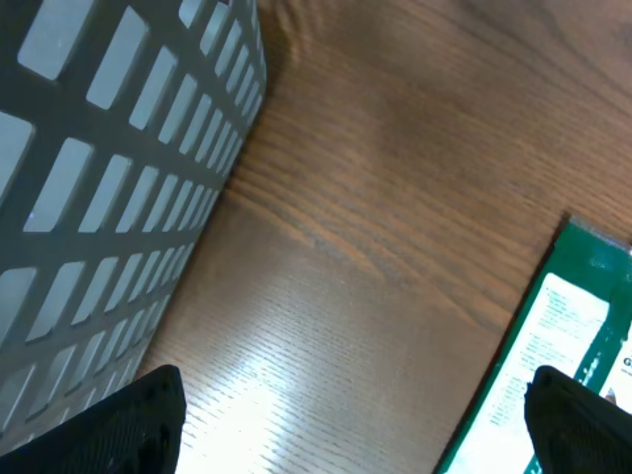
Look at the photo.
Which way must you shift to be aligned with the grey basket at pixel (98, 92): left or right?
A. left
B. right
A.
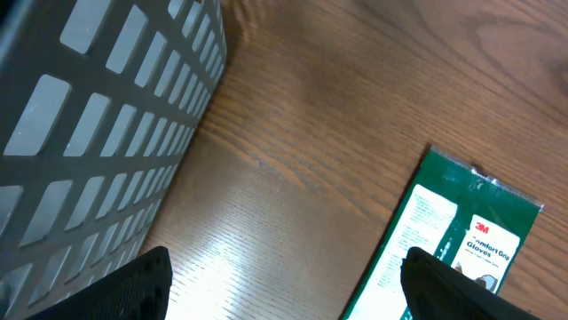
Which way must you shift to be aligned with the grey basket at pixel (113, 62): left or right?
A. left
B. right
A.
